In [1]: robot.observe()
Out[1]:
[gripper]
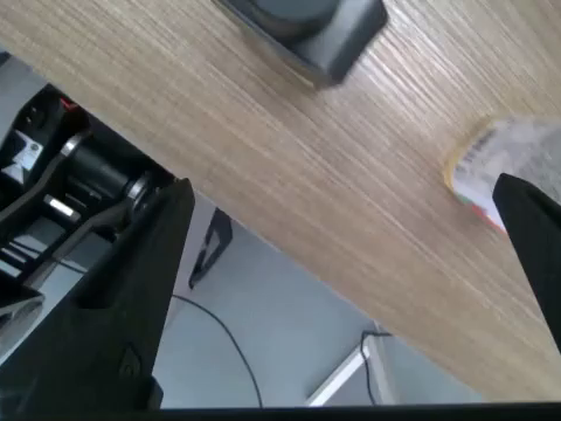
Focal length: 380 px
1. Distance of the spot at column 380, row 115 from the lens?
0.225 metres
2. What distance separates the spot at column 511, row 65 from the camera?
0.214 metres
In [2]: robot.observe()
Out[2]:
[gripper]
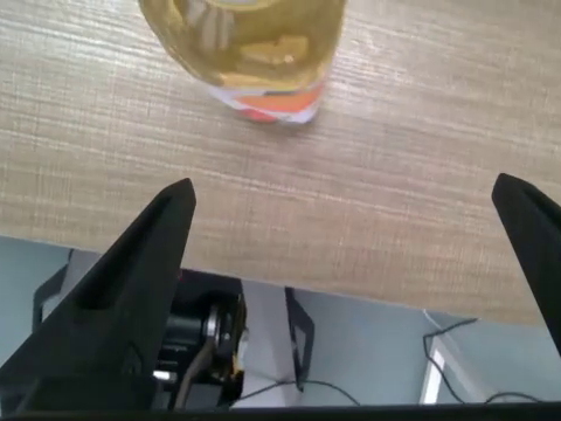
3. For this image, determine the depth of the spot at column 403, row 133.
0.234 metres
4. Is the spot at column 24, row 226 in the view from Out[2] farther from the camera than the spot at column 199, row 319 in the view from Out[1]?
No
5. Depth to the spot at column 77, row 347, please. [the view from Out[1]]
0.070 metres
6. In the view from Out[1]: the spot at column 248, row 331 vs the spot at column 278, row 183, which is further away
The spot at column 248, row 331
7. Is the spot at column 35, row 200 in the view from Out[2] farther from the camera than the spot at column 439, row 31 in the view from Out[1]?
Yes
